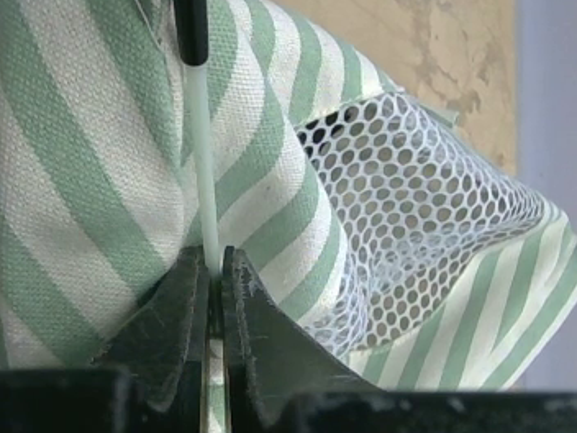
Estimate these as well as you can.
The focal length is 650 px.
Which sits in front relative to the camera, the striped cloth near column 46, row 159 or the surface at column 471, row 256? striped cloth near column 46, row 159
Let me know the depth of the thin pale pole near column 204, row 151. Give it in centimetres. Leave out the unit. 10.3
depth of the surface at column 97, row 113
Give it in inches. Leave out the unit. 3.6
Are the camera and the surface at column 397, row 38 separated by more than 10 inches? Yep
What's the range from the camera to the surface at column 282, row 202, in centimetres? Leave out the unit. 13.2
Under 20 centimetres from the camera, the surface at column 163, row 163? Yep
